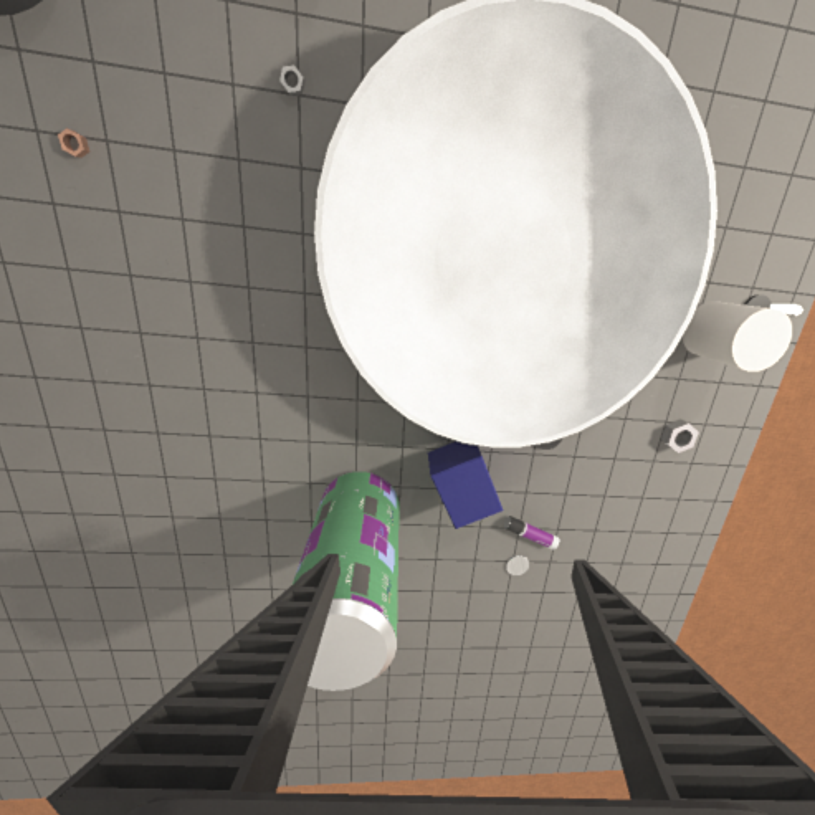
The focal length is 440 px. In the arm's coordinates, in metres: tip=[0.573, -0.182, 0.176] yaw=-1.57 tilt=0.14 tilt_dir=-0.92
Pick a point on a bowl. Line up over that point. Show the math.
Bowl: pixel (514, 219)
Spot straight below the gripper: (430, 414)
Error right in the image ≈ 0.047 m
Error up in the image ≈ 0.115 m
Image right, in the arm's axes = (cos(yaw), sin(yaw)) = (cos(-1.57), sin(-1.57)) = (0.001, -1.000)
Image up, in the arm's axes = (-sin(yaw), cos(yaw)) = (1.000, 0.001)
Move = error right × image right + error up × image up = 0.047 × (0.001, -1.000) + 0.115 × (1.000, 0.001) = (0.115, -0.047) m
New position = tip + move = (0.573, -0.182) + (0.115, -0.047) = (0.688, -0.229) m
Distance to move = √(0.115² + (-0.047)²) = 0.124 m
Lined up already (within 0.02 m)? 0.124 ≥ 0.02, so no
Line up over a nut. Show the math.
Nut: pixel (685, 440)
Spot straight below the gripper: (430, 414)
Error right in the image ≈ 0.181 m
Error up in the image ≈ -0.019 m
Image right, in the arm's axes = (cos(yaw), sin(yaw)) = (cos(-1.57), sin(-1.57)) = (0.001, -1.000)
Image up, in the arm's axes = (-sin(yaw), cos(yaw)) = (1.000, 0.001)
Move = error right × image right + error up × image up = 0.181 × (0.001, -1.000) + (-0.019) × (1.000, 0.001) = (-0.019, -0.181) m
New position = tip + move = (0.573, -0.182) + (-0.019, -0.181) = (0.554, -0.363) m
Distance to move = √((-0.019)² + (-0.181)²) = 0.182 m
Lined up already (within 0.02 m)? 0.182 ≥ 0.02, so no
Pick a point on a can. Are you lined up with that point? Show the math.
Can: pixel (362, 584)
Spot straight below the gripper: (430, 414)
Error right in the image ≈ -0.036 m
Error up in the image ≈ -0.041 m
Image right, in the arm's axes = (cos(yaw), sin(yaw)) = (cos(-1.57), sin(-1.57)) = (0.001, -1.000)
Image up, in the arm's axes = (-sin(yaw), cos(yaw)) = (1.000, 0.001)
Move = error right × image right + error up × image up = -0.036 × (0.001, -1.000) + (-0.041) × (1.000, 0.001) = (-0.041, 0.036) m
New position = tip + move = (0.573, -0.182) + (-0.041, 0.036) = (0.532, -0.146) m
Distance to move = √((-0.041)² + 0.036²) = 0.055 m
Lined up (within 0.02 m)? 0.055 ≥ 0.02, so no
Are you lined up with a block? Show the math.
Block: pixel (463, 483)
Spot straight below the gripper: (430, 414)
Error right in the image ≈ 0.019 m
Error up in the image ≈ -0.032 m
Image right, in the arm's axes = (cos(yaw), sin(yaw)) = (cos(-1.57), sin(-1.57)) = (0.001, -1.000)
Image up, in the arm's axes = (-sin(yaw), cos(yaw)) = (1.000, 0.001)
Move = error right × image right + error up × image up = 0.019 × (0.001, -1.000) + (-0.032) × (1.000, 0.001) = (-0.032, -0.019) m
New position = tip + move = (0.573, -0.182) + (-0.032, -0.019) = (0.541, -0.201) m
Distance to move = √((-0.032)² + (-0.019)²) = 0.037 m
Lined up (within 0.02 m)? 0.037 ≥ 0.02, so no
